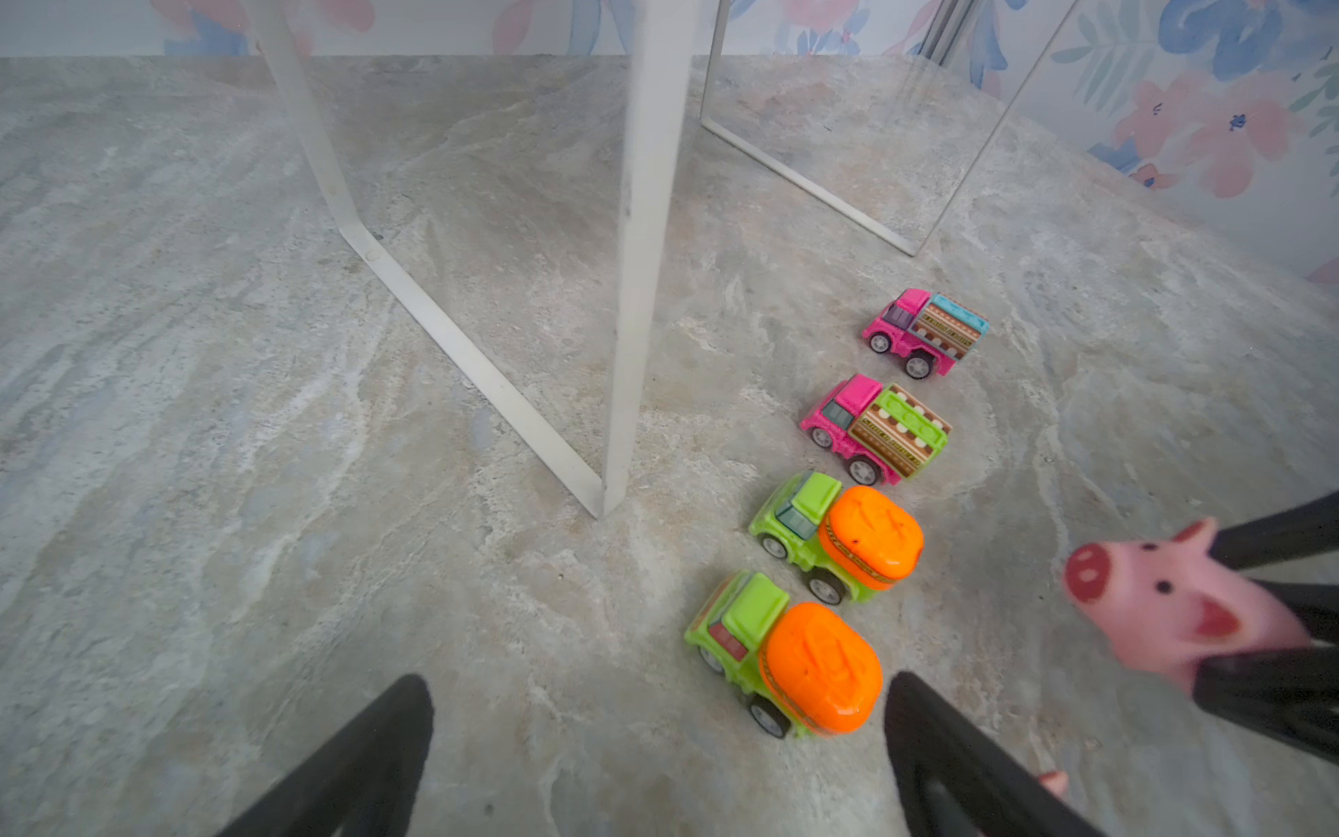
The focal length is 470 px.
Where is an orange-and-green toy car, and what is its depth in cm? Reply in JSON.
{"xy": [797, 660], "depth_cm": 12.5}
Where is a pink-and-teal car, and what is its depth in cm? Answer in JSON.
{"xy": [927, 329], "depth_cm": 23.7}
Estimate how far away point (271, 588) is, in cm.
14.7
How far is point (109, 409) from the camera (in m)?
0.172
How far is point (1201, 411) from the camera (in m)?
0.278
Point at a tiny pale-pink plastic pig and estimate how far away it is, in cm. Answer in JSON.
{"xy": [1174, 608], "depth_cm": 11.2}
